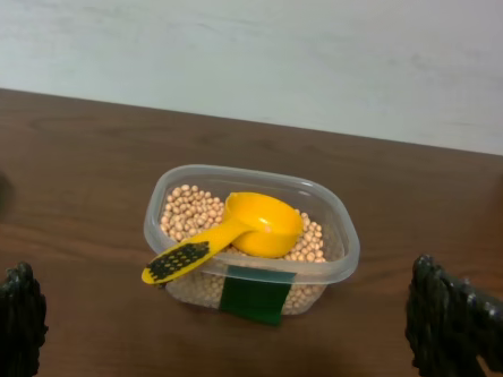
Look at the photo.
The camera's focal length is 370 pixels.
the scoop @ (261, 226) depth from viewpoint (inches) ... 11.1
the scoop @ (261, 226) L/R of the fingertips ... right
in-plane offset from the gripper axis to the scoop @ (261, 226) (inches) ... right by 1.2, down by 3.3
